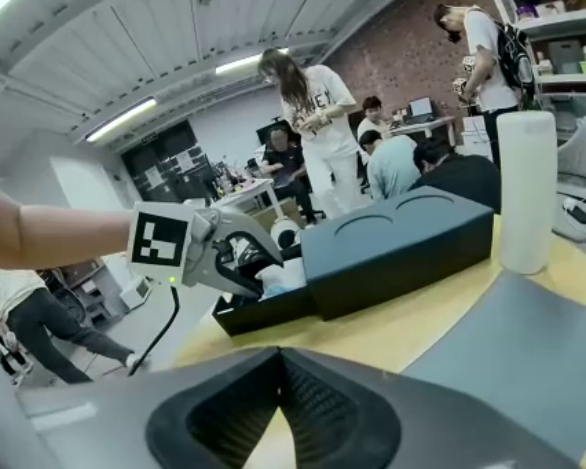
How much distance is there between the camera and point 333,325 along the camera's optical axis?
0.775ft

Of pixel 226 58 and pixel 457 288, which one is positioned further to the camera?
pixel 226 58

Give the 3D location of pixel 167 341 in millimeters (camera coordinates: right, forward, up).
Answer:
(-1095, 1497, -932)

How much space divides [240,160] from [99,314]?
421.4 cm

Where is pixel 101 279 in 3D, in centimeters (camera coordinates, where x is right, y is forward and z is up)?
(-264.4, 217.8, -59.9)

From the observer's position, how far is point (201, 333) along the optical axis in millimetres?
307

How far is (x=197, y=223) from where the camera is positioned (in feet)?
0.71

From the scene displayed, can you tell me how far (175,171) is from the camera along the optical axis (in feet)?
14.87

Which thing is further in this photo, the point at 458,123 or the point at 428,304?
the point at 458,123

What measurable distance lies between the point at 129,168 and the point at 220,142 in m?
2.39

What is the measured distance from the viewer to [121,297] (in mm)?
2288

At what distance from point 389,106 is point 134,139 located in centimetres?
524.2

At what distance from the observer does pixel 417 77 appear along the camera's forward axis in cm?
232.5

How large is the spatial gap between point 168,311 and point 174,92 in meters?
3.91

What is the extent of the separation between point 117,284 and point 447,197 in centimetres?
350.8

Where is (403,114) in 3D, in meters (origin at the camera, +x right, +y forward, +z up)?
(1.674, 2.733, 1.811)

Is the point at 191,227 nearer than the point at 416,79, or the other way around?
the point at 191,227

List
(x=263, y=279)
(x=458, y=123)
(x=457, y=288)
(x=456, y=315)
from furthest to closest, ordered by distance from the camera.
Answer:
(x=458, y=123)
(x=263, y=279)
(x=457, y=288)
(x=456, y=315)

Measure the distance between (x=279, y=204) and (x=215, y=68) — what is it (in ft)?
8.46

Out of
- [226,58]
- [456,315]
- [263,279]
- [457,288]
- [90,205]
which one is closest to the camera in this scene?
[456,315]

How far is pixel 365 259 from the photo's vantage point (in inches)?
8.54

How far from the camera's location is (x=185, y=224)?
20.5 centimetres

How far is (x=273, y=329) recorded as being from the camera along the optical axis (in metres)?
0.27
